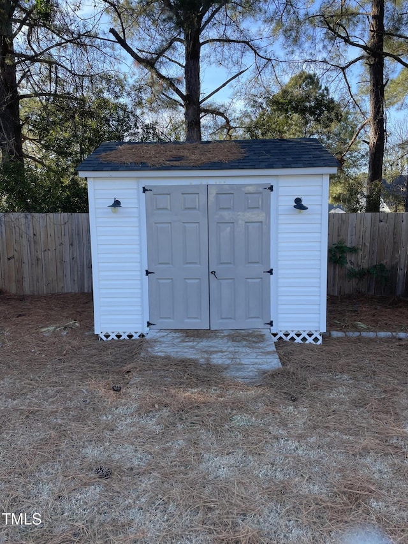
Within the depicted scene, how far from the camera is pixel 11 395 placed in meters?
3.82

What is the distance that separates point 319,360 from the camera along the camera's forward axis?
184 inches

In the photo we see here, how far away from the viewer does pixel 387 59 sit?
1023 cm

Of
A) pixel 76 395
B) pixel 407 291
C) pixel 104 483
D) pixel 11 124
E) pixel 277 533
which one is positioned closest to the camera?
pixel 277 533

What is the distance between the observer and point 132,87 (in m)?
10.9

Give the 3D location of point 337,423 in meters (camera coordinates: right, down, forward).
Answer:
(1.12, 1.27, 3.22)

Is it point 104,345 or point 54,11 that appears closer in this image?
point 104,345

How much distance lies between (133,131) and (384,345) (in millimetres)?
9176

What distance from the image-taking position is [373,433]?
3.04m

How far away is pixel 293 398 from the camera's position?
367 cm

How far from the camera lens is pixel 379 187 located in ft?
32.5

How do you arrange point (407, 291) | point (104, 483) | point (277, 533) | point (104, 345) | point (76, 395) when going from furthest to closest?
point (407, 291), point (104, 345), point (76, 395), point (104, 483), point (277, 533)

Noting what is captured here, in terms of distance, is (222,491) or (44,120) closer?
(222,491)

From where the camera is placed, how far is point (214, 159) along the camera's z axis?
5.32 m

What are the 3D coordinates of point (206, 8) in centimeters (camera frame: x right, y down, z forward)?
(5, -581, 847)

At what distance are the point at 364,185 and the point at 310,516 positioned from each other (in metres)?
11.5

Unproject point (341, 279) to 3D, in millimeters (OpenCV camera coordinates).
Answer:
(2940, 164, 8219)

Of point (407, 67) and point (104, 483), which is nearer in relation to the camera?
point (104, 483)

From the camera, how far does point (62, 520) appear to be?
2.21 metres

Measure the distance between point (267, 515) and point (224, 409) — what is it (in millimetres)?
1255

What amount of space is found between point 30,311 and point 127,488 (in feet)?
17.7

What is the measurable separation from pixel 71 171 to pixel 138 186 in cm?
591

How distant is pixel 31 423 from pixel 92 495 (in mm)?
1174
